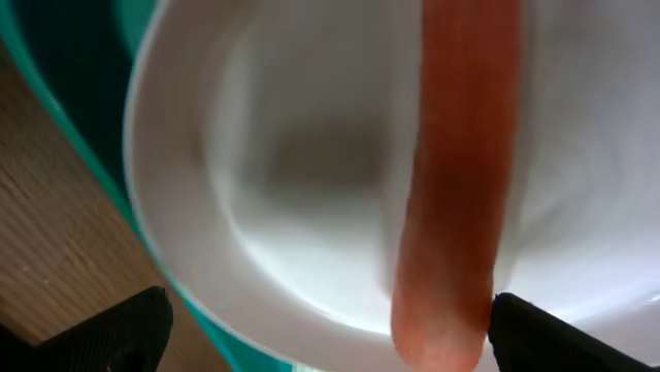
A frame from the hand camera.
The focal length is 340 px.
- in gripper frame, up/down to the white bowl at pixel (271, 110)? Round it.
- Around 0.05 meters up, I think.
